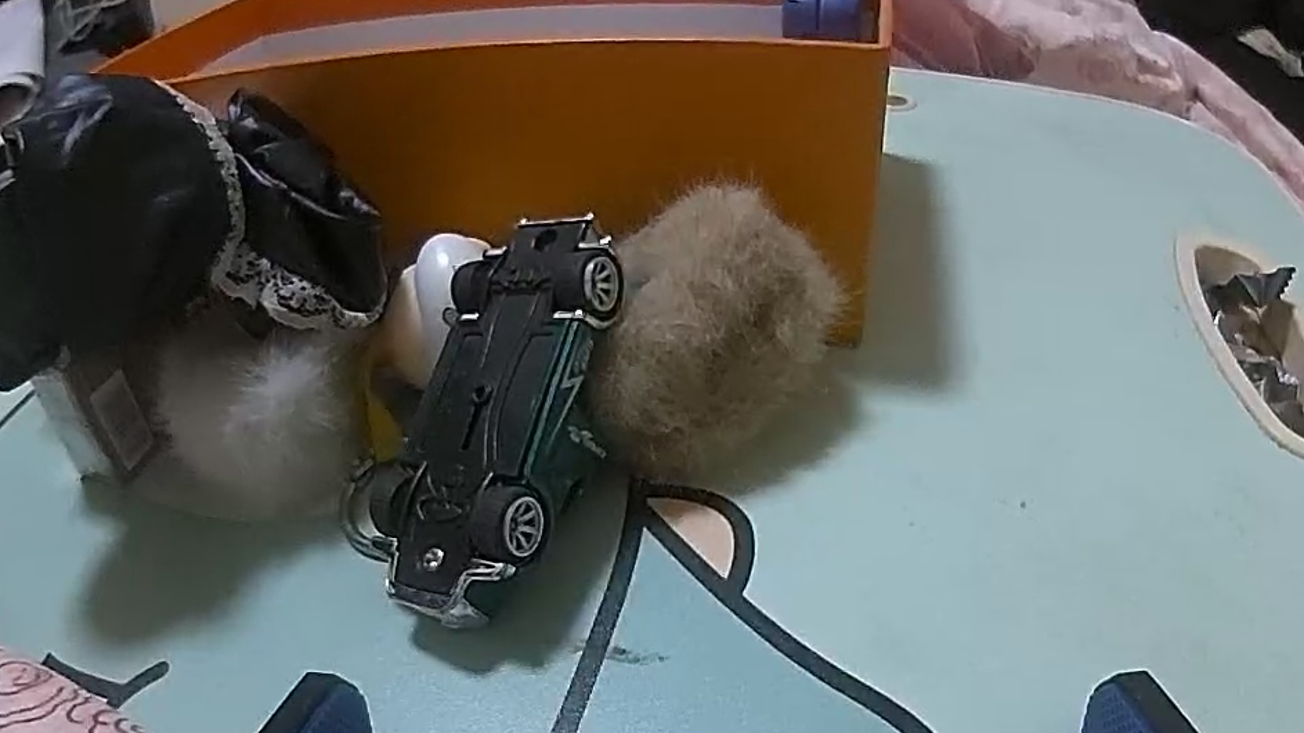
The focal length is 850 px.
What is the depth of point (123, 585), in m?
0.13
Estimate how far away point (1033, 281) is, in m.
0.21
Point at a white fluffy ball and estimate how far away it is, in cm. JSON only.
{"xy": [244, 428], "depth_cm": 13.3}
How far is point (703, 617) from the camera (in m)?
0.13
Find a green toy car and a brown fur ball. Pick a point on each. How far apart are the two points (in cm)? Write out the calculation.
Green toy car: at (506, 400), depth ≈ 13.2 cm
Brown fur ball: at (728, 331), depth ≈ 14.0 cm
Gap in the image plane ≈ 3.7 cm
Depth gap = 14.0 − 13.2 = 0.8 cm
Straight-line distance = √(gap in the image plane² + depth gap²) = √(3.7² + 0.8²) = 3.8 cm
